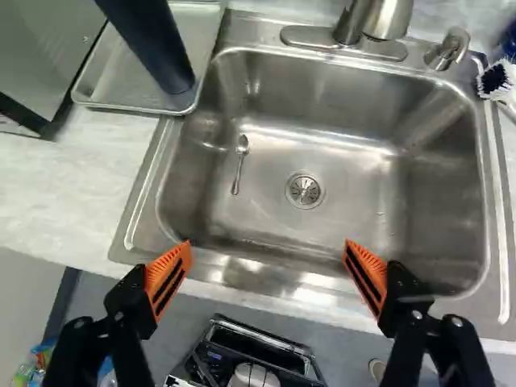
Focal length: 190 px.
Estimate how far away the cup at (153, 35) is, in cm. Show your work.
Real size: about 7.3 cm
Edge pixels: (133, 51), (173, 21)
Size in pixels = sqrt((173 - 133)^2 + (51 - 21)^2) = 50 px
Depth = focal length * real size / size in pixels = 190 * 7.3 / 50 = 27.7 cm
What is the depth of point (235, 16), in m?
0.412
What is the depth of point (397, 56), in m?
0.378
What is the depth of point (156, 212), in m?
0.309
